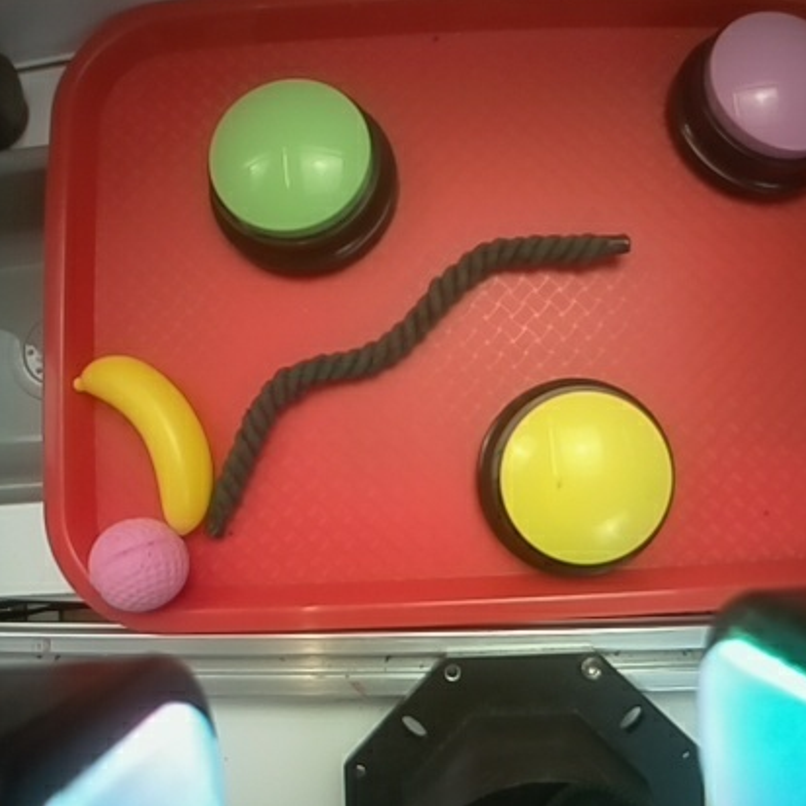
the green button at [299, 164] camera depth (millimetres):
269
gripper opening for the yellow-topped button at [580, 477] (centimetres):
8
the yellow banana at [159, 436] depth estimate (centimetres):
27
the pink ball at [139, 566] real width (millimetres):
41
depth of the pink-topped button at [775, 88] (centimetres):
27
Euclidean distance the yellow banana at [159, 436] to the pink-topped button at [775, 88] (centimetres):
31
